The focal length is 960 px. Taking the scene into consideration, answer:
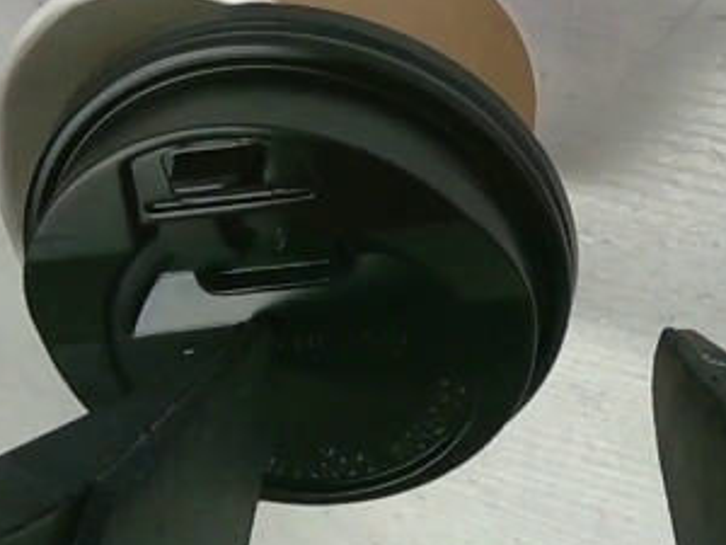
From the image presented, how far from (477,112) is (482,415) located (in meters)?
0.050

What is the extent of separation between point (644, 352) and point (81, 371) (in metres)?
0.141

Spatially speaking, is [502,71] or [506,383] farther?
[502,71]

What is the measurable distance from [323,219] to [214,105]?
0.069ft

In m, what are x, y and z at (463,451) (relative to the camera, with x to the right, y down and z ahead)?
(0.017, 0.030, 0.159)

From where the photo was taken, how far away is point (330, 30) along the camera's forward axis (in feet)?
0.433

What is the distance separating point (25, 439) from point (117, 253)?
0.270m

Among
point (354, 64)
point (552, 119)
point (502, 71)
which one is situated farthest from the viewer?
point (552, 119)

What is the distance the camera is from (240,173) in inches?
5.15

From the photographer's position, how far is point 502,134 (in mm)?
134

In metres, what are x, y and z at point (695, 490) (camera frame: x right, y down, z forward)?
(0.042, 0.028, 0.119)

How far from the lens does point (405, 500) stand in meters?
0.304

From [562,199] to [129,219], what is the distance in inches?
2.46

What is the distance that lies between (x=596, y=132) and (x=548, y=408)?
83mm

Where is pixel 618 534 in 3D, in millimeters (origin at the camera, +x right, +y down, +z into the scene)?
(73, 75, 270)

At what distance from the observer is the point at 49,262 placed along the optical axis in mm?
144

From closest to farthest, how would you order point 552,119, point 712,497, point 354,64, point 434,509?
point 712,497 < point 354,64 < point 552,119 < point 434,509

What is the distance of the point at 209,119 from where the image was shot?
12.7 cm

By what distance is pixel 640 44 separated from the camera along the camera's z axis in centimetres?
20.2

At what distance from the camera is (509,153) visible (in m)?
0.134

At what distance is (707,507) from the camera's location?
0.372 feet

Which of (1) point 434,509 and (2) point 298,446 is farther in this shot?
(1) point 434,509

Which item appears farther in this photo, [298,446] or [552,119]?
[552,119]
